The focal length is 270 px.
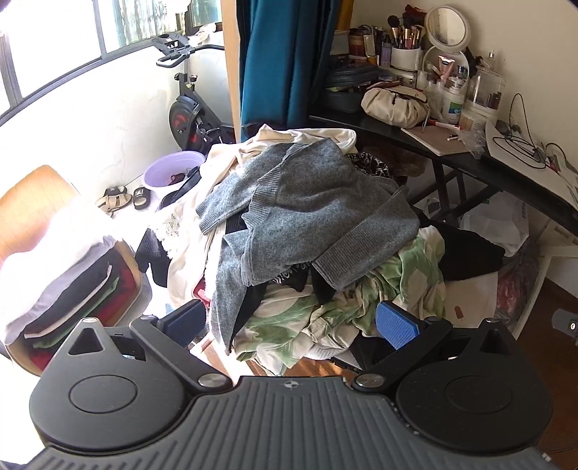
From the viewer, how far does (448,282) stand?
0.62 m

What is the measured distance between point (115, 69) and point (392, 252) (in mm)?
1960

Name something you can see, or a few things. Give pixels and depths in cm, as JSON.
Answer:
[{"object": "teal curtain", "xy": [275, 61], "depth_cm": 67.1}, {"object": "grey knitted sweater", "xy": [311, 209], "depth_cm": 52.2}]

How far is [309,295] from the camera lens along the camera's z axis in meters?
0.51

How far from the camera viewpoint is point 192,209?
65.1 centimetres

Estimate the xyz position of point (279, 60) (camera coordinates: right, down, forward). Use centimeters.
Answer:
(-3.6, -52.6, 67.1)

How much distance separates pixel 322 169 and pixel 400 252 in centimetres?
23.1

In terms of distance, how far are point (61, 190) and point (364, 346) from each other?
1.00 meters

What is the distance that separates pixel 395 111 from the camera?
71.2 centimetres

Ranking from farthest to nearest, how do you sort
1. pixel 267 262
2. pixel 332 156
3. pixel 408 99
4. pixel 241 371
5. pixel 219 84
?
pixel 219 84 > pixel 241 371 > pixel 408 99 > pixel 332 156 > pixel 267 262

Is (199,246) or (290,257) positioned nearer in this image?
(290,257)

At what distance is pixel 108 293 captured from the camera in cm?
60.7

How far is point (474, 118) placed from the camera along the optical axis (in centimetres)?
74.2

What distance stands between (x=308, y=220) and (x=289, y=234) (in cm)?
4.3

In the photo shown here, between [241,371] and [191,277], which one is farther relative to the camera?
[241,371]

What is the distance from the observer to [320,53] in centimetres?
70.2

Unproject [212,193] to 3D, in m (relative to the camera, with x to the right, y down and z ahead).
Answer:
(-0.185, -0.108, 0.610)

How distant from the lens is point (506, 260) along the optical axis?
89.9 cm
